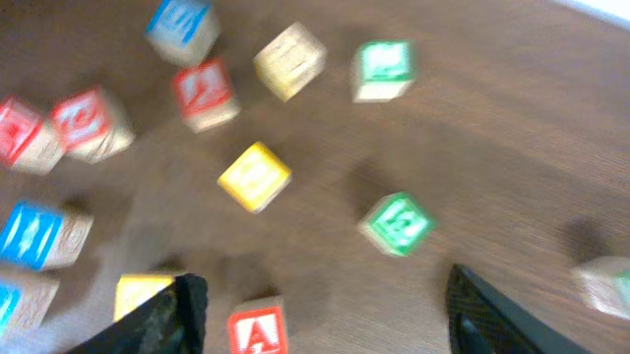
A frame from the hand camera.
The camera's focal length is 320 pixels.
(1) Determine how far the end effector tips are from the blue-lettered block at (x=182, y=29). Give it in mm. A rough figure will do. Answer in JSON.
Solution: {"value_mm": 207}
